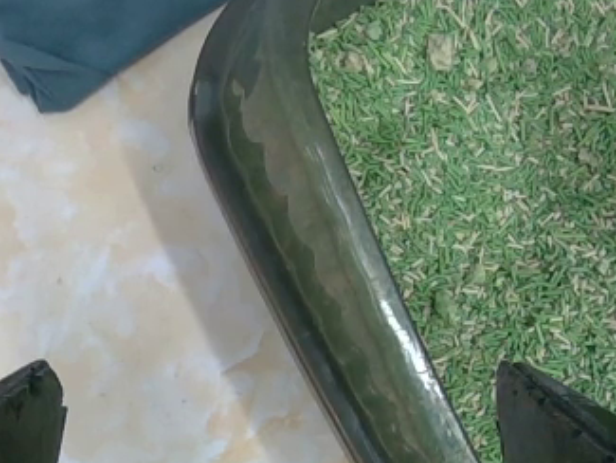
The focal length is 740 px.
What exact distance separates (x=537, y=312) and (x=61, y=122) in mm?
215

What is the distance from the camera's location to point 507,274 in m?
0.300

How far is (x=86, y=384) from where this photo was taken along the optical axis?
11.67 inches

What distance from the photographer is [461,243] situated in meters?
0.302

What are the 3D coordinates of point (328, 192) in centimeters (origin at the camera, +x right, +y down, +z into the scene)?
(0.6, -1.1, 22.0)

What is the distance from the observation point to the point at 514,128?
325mm

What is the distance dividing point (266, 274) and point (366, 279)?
4.6 cm

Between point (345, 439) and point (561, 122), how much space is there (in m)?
0.175

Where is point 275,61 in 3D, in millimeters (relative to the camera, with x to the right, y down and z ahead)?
(-10, -49, 219)

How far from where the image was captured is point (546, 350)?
0.291 metres

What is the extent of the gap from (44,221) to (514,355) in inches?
7.92

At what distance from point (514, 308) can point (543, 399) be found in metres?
0.176

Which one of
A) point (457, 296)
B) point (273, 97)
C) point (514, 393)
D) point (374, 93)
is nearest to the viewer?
point (514, 393)

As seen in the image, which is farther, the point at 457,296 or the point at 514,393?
the point at 457,296

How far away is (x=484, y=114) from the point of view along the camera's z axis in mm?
320

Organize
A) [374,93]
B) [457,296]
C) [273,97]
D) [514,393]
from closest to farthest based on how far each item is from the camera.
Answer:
[514,393]
[273,97]
[457,296]
[374,93]

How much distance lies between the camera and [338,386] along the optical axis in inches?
9.52

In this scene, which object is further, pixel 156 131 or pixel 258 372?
pixel 156 131

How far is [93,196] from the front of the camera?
0.315m

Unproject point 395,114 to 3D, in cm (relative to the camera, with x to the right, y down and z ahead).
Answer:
(3.6, -4.8, 31.5)

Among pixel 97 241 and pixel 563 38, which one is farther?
pixel 563 38

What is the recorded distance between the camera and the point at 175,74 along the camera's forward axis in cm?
33.2
